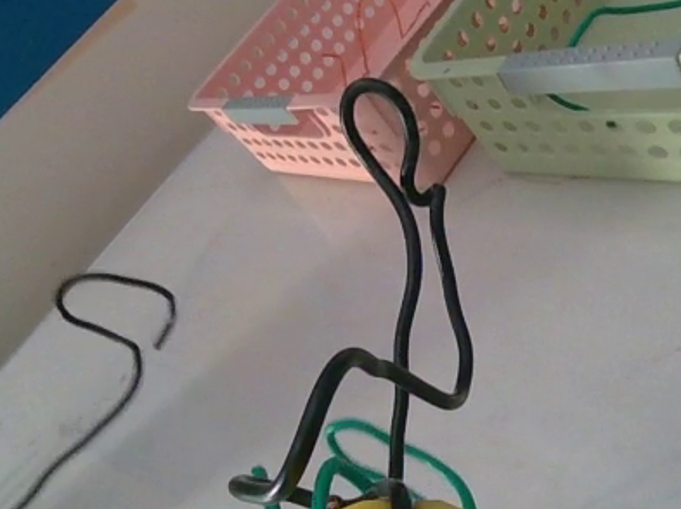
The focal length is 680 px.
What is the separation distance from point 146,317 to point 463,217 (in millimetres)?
273

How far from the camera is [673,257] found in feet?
0.885

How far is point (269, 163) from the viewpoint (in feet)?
1.747

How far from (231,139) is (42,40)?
21.9cm

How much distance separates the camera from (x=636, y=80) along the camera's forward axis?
0.238 meters

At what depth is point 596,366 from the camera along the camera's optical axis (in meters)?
0.259

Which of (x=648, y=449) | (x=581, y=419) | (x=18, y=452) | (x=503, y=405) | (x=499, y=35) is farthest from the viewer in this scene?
(x=18, y=452)

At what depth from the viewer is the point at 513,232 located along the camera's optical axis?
0.338 meters

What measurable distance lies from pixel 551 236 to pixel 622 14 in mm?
164

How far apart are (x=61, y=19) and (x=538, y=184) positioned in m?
0.555

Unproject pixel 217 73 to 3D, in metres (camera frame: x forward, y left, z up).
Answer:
(0.518, 0.089, 0.133)

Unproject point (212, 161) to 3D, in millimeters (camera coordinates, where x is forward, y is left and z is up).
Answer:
(650, 117, 85)

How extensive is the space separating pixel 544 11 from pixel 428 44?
3.67 inches

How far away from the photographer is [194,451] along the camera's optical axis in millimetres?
383

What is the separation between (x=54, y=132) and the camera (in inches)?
28.38

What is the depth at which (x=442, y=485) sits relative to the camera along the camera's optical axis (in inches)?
10.55

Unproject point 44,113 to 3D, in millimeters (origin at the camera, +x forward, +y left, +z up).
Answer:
(714, 294, 140)

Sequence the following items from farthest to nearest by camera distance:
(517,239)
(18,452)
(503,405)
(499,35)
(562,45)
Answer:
(18,452), (562,45), (499,35), (517,239), (503,405)

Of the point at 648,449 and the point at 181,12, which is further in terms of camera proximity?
the point at 181,12

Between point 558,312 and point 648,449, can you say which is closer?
point 648,449

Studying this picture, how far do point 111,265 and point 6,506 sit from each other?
0.232 m

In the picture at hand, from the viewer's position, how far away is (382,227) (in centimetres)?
41.3

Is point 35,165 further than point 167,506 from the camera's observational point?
Yes
